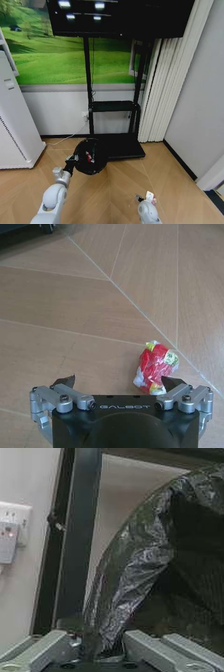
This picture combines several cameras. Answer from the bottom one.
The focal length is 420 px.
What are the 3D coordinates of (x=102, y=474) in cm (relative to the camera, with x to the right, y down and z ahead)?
(-2.1, -18.1, 88.3)

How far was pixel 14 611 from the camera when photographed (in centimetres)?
90.4

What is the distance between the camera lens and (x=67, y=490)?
720mm

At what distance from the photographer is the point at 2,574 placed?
0.879 m

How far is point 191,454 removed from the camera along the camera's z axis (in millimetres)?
608

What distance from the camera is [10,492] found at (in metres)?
0.844

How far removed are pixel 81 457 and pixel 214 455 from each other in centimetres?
19.3

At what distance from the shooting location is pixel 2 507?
843 millimetres

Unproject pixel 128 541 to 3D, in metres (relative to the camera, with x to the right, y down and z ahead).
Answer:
(0.007, -0.009, 0.199)

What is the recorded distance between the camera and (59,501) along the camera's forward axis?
2.374 feet

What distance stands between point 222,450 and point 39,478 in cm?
39.3

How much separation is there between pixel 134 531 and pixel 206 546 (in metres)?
0.066

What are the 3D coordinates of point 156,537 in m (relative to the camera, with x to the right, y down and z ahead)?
(0.020, -0.011, 0.197)

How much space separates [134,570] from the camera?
193 millimetres

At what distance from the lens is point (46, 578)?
2.492 ft

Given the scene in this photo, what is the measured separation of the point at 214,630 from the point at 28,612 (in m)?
0.676
